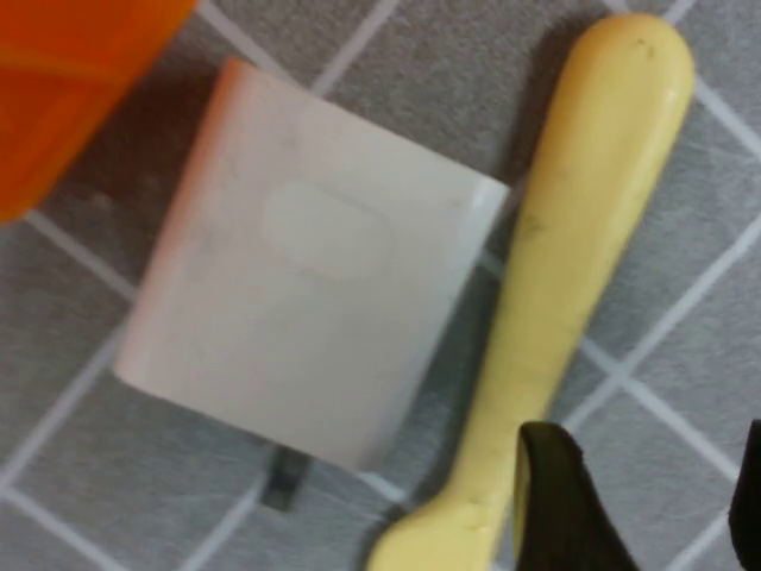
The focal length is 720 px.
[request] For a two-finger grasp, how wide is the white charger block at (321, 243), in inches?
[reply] 1.7 in
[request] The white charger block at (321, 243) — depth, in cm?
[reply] 10.5 cm
